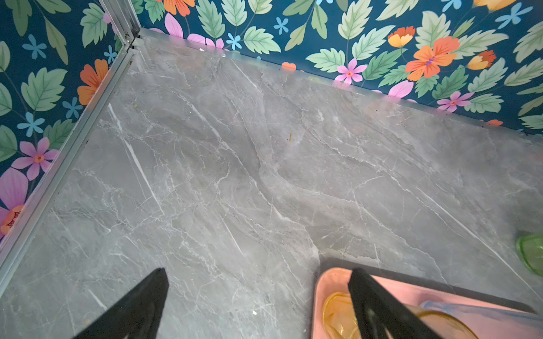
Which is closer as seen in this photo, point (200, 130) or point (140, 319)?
point (140, 319)

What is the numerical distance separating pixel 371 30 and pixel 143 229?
48.2 cm

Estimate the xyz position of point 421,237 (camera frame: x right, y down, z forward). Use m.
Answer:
(0.270, 0.103, 0.317)

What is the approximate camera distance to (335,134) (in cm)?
36.3

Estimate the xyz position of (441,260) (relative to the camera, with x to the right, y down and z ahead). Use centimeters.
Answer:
(29.4, 13.5, 30.8)

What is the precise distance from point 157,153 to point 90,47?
0.249 metres

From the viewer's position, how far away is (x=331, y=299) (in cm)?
25.9

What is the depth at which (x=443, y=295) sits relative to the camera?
0.922ft

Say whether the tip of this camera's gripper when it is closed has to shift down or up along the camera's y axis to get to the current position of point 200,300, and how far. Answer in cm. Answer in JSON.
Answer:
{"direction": "down", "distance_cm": 10.7}

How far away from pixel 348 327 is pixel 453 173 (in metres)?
0.343

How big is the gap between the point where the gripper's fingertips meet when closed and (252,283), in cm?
19.2

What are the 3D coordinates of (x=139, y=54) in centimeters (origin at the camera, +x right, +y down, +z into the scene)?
(-23.1, -21.1, 36.4)

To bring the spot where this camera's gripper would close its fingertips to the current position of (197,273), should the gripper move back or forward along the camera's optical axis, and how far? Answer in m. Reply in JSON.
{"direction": "forward", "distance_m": 0.163}

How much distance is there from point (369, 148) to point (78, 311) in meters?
0.489

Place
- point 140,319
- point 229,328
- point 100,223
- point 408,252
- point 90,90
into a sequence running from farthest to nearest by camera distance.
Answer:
1. point 90,90
2. point 408,252
3. point 100,223
4. point 229,328
5. point 140,319

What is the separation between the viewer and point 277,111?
14.30 inches

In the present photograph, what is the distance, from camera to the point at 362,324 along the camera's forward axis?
0.264ft

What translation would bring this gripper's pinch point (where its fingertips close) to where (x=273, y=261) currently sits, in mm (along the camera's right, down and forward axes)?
(20, 71, 181)

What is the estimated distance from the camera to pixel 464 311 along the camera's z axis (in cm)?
25.3

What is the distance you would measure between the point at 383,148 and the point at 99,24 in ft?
1.928

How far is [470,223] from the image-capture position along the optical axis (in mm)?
338

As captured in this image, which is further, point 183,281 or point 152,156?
point 152,156

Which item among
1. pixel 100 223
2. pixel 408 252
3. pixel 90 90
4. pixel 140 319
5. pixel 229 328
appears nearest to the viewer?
pixel 140 319

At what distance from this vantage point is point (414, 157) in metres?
0.369

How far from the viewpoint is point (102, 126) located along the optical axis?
308 millimetres

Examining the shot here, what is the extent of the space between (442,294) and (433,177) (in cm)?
18.8

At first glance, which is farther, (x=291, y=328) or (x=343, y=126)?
(x=343, y=126)
